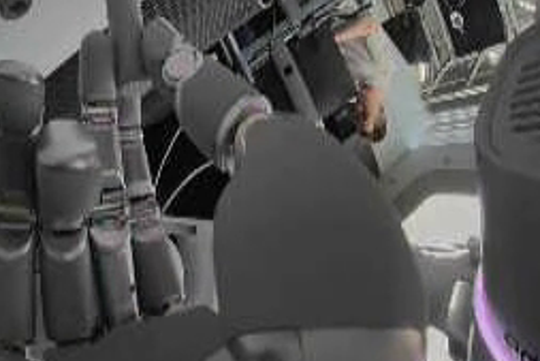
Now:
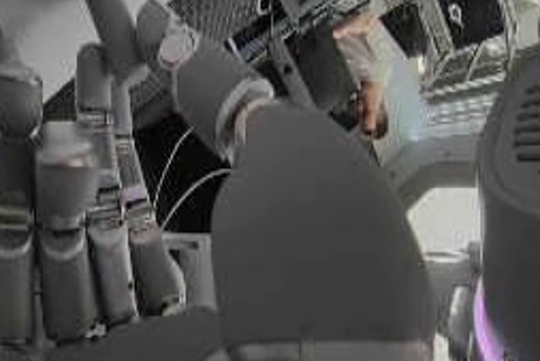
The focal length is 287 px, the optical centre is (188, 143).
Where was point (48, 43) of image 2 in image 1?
[55, 3]
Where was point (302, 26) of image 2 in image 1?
[303, 28]
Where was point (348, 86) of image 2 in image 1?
[349, 88]
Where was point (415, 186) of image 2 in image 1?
[415, 192]
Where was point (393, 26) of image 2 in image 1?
[394, 32]
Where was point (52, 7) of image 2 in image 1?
out of view
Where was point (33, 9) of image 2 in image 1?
out of view
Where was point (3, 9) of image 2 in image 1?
out of view
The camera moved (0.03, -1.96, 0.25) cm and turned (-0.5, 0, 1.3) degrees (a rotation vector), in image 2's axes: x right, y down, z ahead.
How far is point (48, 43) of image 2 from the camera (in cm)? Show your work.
Same point in image 1: (55, 3)
Lens distortion: too large to triangulate
Depth by eye: about 14.3 cm
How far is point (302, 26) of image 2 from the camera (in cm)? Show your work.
Same point in image 1: (303, 28)
Lens distortion: too large to triangulate
Depth by eye: about 124.9 cm
